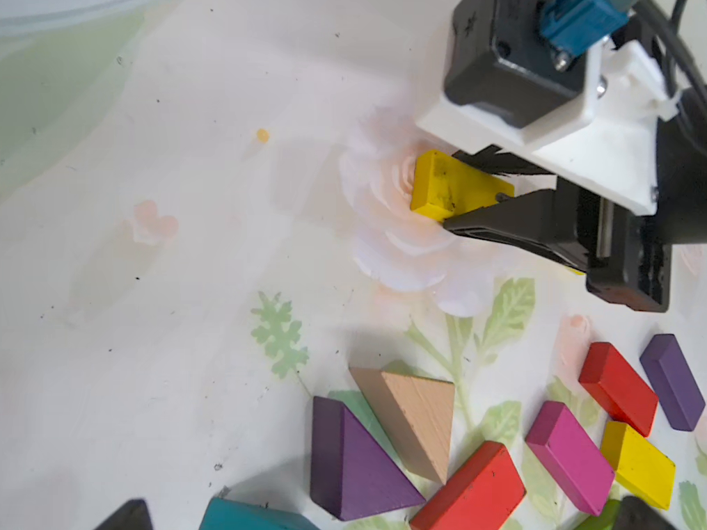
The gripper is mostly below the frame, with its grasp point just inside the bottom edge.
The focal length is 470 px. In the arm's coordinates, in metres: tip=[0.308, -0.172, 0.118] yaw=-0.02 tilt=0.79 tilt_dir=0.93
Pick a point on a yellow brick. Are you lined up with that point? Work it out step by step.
Yellow brick: pixel (646, 471)
Going straight down, the gripper lands at: (247, 432)
Offset right in the picture ≈ 0.257 m
Offset up in the picture ≈ -0.047 m
Picture right, in the arm's axes = (cos(yaw), sin(yaw)) = (cos(-0.02), sin(-0.02)) = (1.000, -0.020)
Picture up, in the arm's axes = (-sin(yaw), cos(yaw)) = (0.020, 1.000)
Move = offset right × picture right + offset up × picture up = 0.257 × (1.000, -0.020) + (-0.047) × (0.020, 1.000) = (0.256, -0.052) m
Target = tip + move = (0.308, -0.172) + (0.256, -0.052) = (0.564, -0.224) m
Length of the move = √(0.256² + (-0.052)²) = 0.261 m
Lined up (within 0.02 m)? 0.261 ≥ 0.02, so no
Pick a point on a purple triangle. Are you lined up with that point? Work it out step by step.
Purple triangle: pixel (358, 483)
Going straight down, the gripper lands at: (247, 432)
Offset right in the picture ≈ 0.036 m
Offset up in the picture ≈ -0.017 m
Picture right, in the arm's axes = (cos(yaw), sin(yaw)) = (cos(-0.02), sin(-0.02)) = (1.000, -0.020)
Picture up, in the arm's axes = (-sin(yaw), cos(yaw)) = (0.020, 1.000)
Move = offset right × picture right + offset up × picture up = 0.036 × (1.000, -0.020) + (-0.017) × (0.020, 1.000) = (0.036, -0.018) m
Target = tip + move = (0.308, -0.172) + (0.036, -0.018) = (0.344, -0.190) m
Length of the move = √(0.036² + (-0.018)²) = 0.040 m
Lined up (within 0.02 m)? 0.040 ≥ 0.02, so no
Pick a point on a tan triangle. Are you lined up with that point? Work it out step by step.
Tan triangle: pixel (410, 402)
Going straight down, the gripper lands at: (247, 432)
Offset right in the picture ≈ 0.061 m
Offset up in the picture ≈ 0.010 m
Picture right, in the arm's axes = (cos(yaw), sin(yaw)) = (cos(-0.02), sin(-0.02)) = (1.000, -0.020)
Picture up, in the arm's axes = (-sin(yaw), cos(yaw)) = (0.020, 1.000)
Move = offset right × picture right + offset up × picture up = 0.061 × (1.000, -0.020) + 0.010 × (0.020, 1.000) = (0.061, 0.009) m
Target = tip + move = (0.308, -0.172) + (0.061, 0.009) = (0.369, -0.163) m
Length of the move = √(0.061² + 0.009²) = 0.062 m
Lined up (within 0.02 m)? 0.062 ≥ 0.02, so no
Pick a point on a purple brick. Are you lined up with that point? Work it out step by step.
Purple brick: pixel (664, 364)
Going straight down, the gripper lands at: (247, 432)
Offset right in the picture ≈ 0.291 m
Offset up in the picture ≈ 0.017 m
Picture right, in the arm's axes = (cos(yaw), sin(yaw)) = (cos(-0.02), sin(-0.02)) = (1.000, -0.020)
Picture up, in the arm's axes = (-sin(yaw), cos(yaw)) = (0.020, 1.000)
Move = offset right × picture right + offset up × picture up = 0.291 × (1.000, -0.020) + 0.017 × (0.020, 1.000) = (0.291, 0.011) m
Target = tip + move = (0.308, -0.172) + (0.291, 0.011) = (0.599, -0.161) m
Length of the move = √(0.291² + 0.011²) = 0.291 m
Lined up (within 0.02 m)? 0.291 ≥ 0.02, so no
